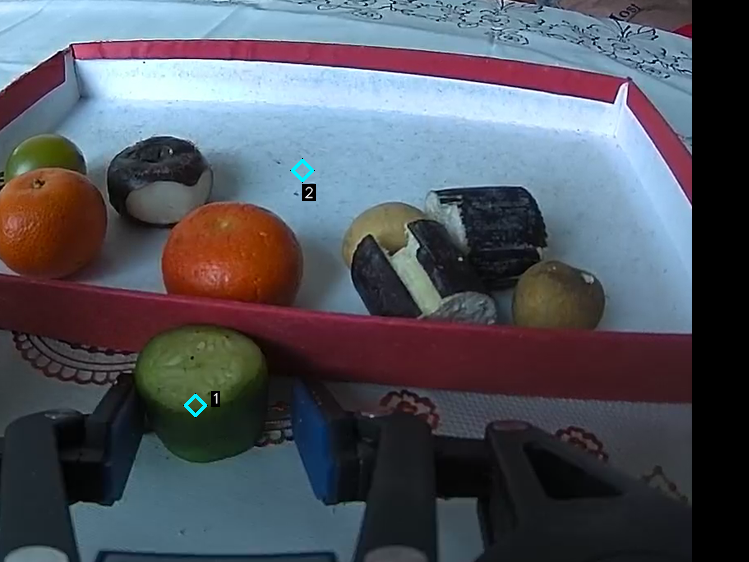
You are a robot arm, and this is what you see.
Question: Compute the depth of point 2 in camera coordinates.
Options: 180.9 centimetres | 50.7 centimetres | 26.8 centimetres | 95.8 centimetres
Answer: 26.8 centimetres

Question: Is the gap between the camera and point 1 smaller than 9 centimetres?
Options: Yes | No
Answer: No

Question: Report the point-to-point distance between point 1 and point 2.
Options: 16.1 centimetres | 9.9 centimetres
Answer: 16.1 centimetres

